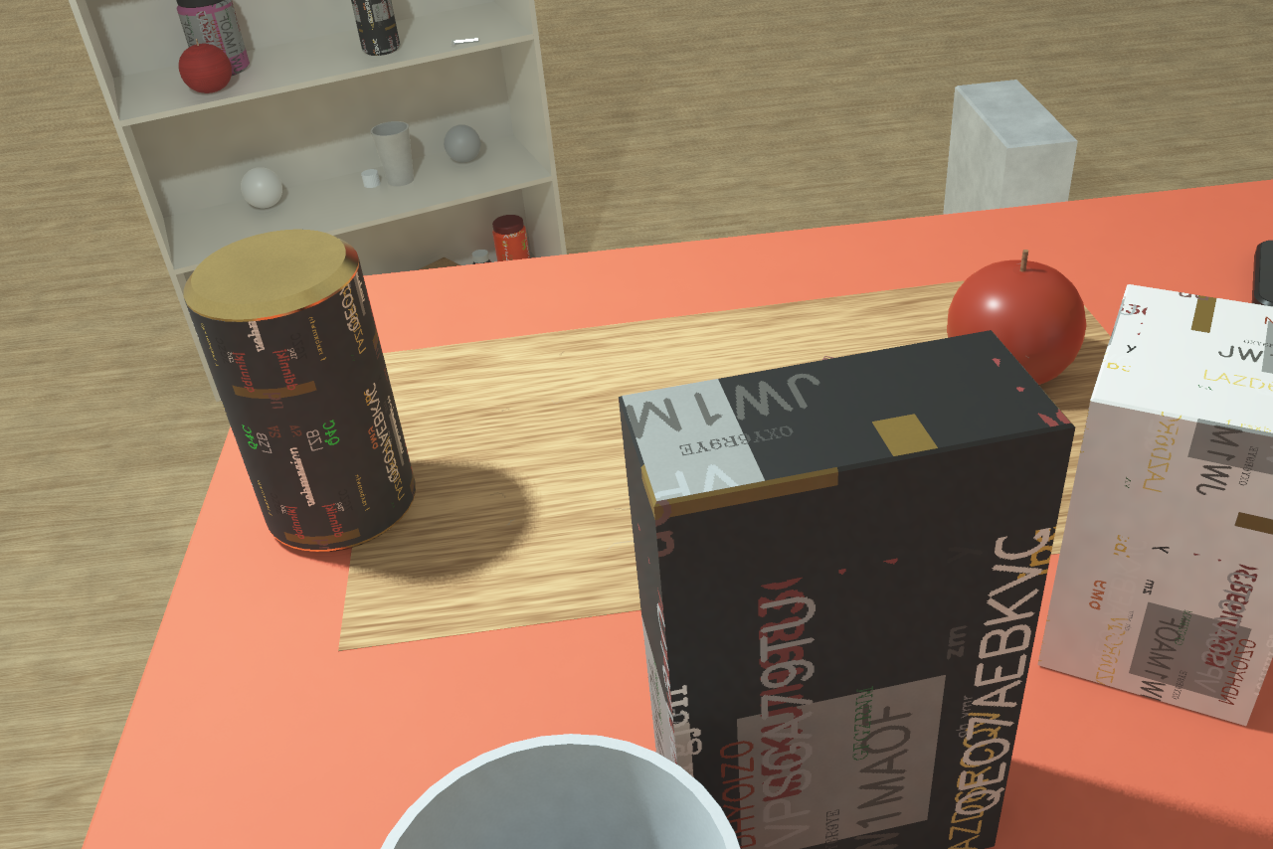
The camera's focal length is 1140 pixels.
Operator: What's the distance to the can near (304,386) from the camera position (inches)?
Robot: 16.8
Operator: how far apart the can near (304,386) and the surface at (636,817)
Measure in inches.
Robot: 8.6
Operator: What's the as-the-crow-flies distance from the box near (846,587) to the surface at (272,260) (inches)?
Robot: 10.7
Operator: Looking at this photo, what's the depth of the box near (846,587) (inches)?
Robot: 10.5
Operator: Order the surface at (636,817) and the surface at (1076,136) by distance to the camera: which is closest?
Robot: surface at (636,817)
Operator: distance camera the surface at (1107,84)
Measure in inches.
Robot: 112.3
Operator: At what distance from the camera does the surface at (308,288) appear (inches)?
Robot: 16.3
Operator: Which one is more in the foreground, the surface at (272,260) or the surface at (710,632)?
Robot: surface at (710,632)
